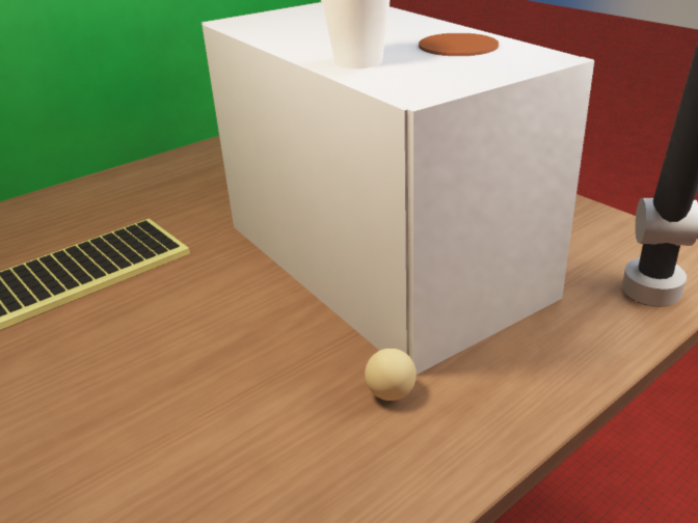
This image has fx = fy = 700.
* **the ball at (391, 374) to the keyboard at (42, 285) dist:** 532 millimetres
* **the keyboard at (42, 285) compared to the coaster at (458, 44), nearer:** the coaster
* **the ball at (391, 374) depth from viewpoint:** 739 millimetres
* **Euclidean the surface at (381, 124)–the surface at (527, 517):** 1125 millimetres
